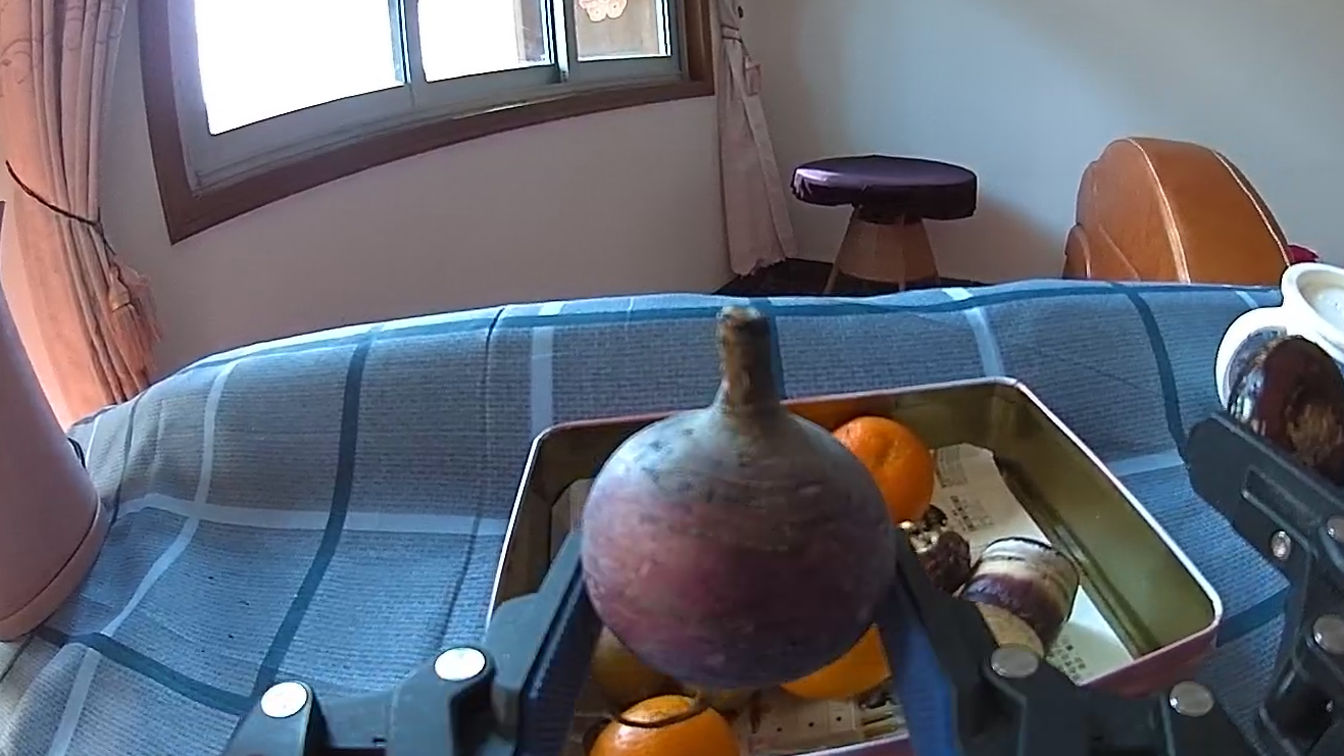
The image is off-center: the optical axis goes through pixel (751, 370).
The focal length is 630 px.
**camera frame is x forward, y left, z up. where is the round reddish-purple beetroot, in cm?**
8.3, -0.1, -2.3

